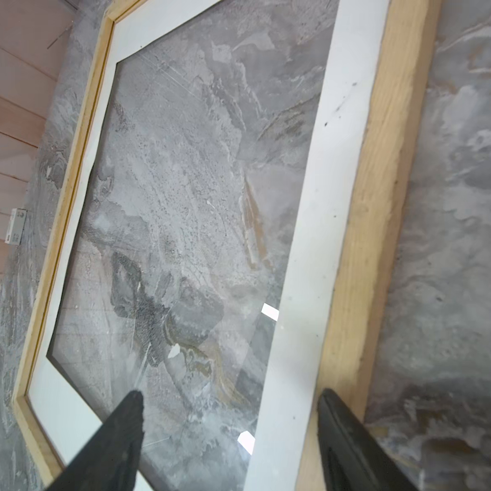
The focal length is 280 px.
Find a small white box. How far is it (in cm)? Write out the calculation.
Location: (16, 226)
Edge pixels: (12, 244), (20, 208)
Apparent size = √((20 - 12)² + (244 - 208)²) = 37 px
Real size ≈ 5.8 cm
Distance from the camera = focal length · real size / apparent size = 280 · 5.8 / 37 = 43.9 cm
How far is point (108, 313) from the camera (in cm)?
24.2
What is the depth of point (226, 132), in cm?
18.6
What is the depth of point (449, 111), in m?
0.11
